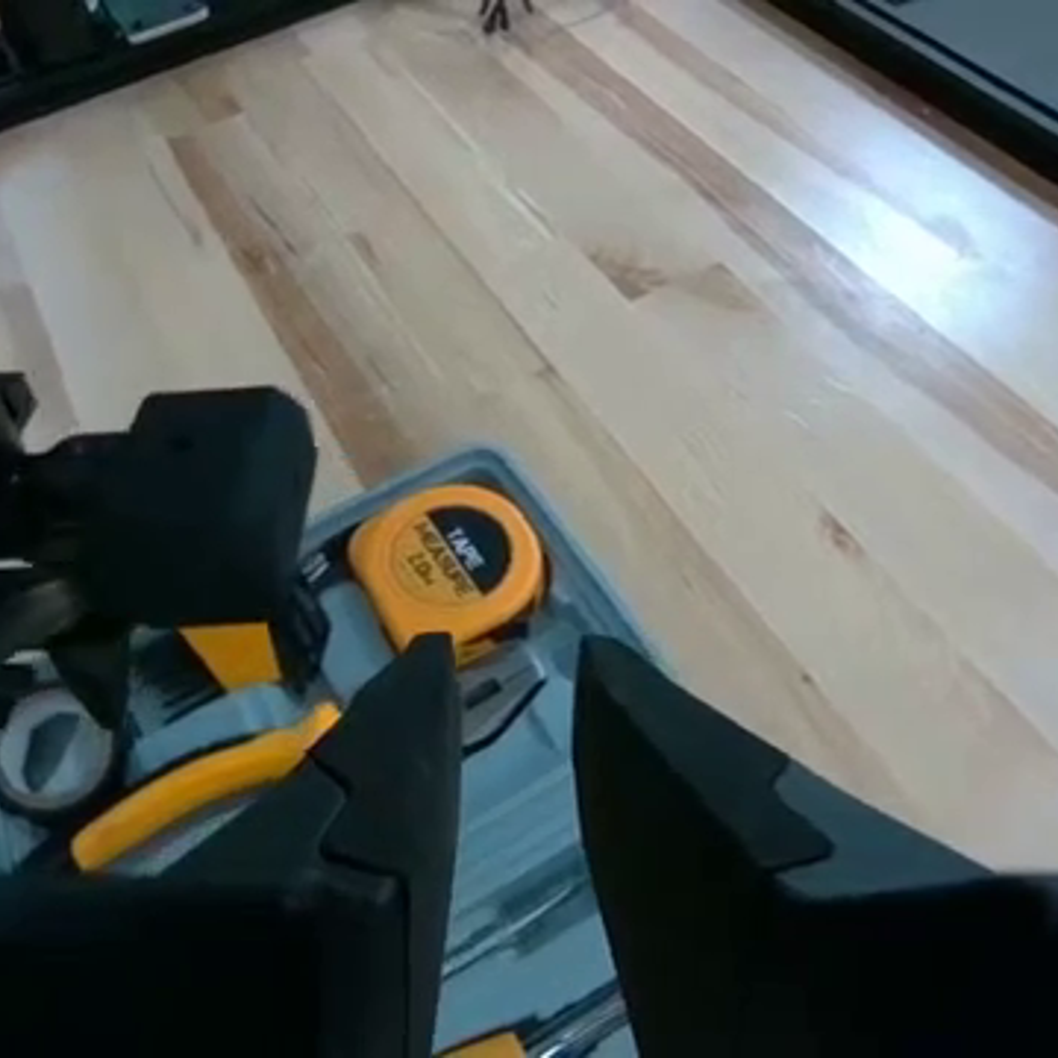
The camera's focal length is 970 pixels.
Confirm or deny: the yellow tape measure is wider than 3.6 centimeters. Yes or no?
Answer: Yes.
